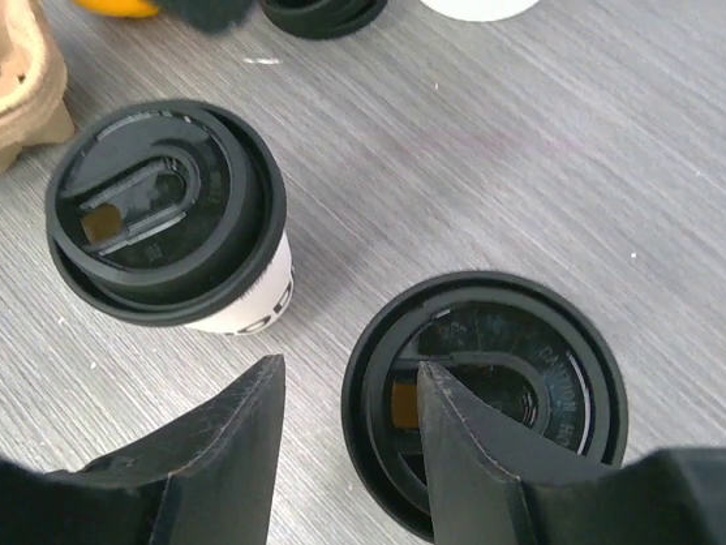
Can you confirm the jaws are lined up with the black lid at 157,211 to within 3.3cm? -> nope
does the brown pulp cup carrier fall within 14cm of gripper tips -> nope
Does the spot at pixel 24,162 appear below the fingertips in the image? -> nope
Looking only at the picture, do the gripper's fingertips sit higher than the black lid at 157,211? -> nope
